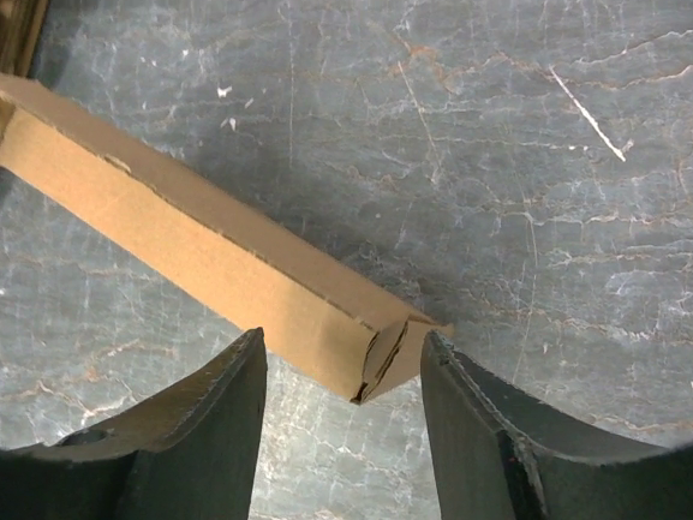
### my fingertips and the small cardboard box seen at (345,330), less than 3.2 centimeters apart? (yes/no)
yes

